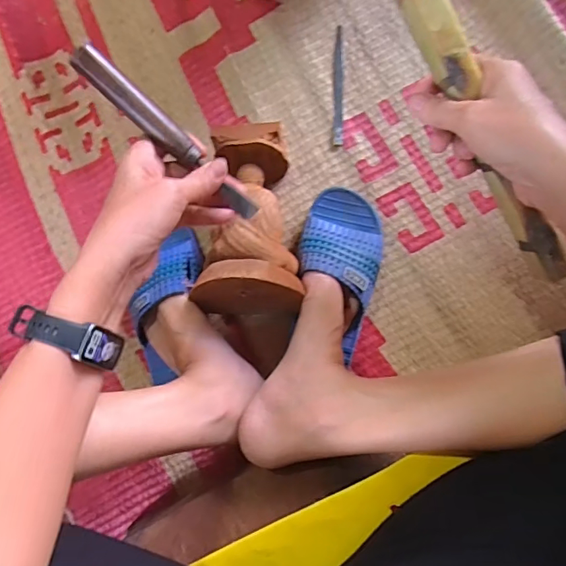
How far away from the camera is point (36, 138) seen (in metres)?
0.578

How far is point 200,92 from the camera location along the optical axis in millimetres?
570

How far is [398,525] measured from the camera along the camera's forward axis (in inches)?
15.62

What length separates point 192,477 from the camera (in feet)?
1.755

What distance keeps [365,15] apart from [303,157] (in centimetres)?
18.2

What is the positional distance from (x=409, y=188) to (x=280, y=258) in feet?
0.576

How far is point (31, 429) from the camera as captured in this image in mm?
280

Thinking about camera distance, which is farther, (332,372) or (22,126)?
(22,126)

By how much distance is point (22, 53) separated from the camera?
0.583 meters

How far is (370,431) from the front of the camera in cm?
40.2

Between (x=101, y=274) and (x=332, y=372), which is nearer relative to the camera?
(x=101, y=274)

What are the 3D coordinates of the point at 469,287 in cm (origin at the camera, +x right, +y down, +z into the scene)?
(19.9, 0.5, 51.9)

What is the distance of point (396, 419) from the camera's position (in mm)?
396

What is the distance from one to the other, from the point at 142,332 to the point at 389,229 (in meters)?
0.294

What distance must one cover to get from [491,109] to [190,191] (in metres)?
0.207

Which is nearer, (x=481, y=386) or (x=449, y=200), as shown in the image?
(x=481, y=386)

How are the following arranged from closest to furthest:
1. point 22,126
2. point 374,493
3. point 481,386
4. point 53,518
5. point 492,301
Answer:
point 53,518, point 481,386, point 374,493, point 492,301, point 22,126

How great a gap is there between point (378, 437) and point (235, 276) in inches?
7.22

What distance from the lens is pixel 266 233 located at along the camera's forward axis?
467 millimetres

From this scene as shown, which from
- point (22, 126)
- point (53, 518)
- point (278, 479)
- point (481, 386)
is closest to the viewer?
point (53, 518)

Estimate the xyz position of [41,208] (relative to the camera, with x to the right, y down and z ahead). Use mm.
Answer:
(-287, -88, 579)

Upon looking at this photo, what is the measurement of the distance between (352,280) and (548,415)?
0.675 ft

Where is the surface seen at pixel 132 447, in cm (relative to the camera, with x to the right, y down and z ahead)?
(-12.3, 13.4, 39.5)
